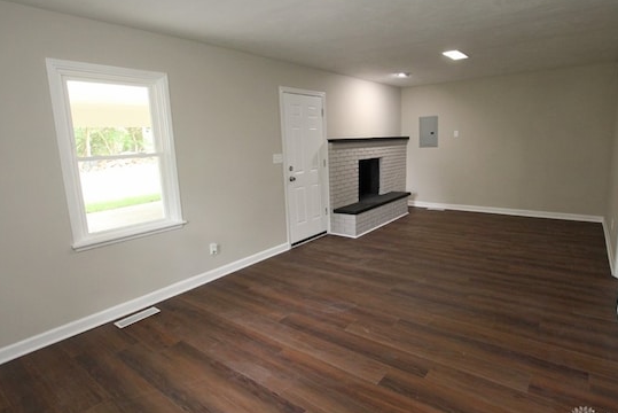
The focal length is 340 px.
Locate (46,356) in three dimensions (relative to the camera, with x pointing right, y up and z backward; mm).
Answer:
(-1811, -1032, -2523)

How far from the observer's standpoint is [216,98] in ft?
11.5

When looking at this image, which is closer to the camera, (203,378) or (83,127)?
(203,378)

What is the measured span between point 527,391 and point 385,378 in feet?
2.52

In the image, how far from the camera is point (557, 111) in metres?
5.12

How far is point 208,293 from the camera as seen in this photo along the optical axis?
133 inches

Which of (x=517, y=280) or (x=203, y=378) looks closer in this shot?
(x=203, y=378)

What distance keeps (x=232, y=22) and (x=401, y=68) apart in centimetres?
281

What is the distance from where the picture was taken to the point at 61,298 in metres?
2.70

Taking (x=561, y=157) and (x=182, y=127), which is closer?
(x=182, y=127)

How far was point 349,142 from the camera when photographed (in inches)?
205

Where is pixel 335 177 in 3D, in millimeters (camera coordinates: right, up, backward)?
(405, 442, -5096)

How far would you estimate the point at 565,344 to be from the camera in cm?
223

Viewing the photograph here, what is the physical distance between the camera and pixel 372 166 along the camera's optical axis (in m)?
6.22

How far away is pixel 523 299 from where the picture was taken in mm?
2848

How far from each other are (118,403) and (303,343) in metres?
1.13

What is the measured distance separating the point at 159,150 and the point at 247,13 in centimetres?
147

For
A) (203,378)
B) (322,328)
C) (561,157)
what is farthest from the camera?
(561,157)

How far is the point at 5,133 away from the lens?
7.72 ft

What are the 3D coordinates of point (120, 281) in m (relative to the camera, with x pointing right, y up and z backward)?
(-1.58, -0.63, -3.02)

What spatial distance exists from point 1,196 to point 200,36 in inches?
77.2

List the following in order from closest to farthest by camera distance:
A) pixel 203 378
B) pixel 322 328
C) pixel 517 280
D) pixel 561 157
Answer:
pixel 203 378 < pixel 322 328 < pixel 517 280 < pixel 561 157

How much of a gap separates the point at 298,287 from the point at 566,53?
4.28 metres
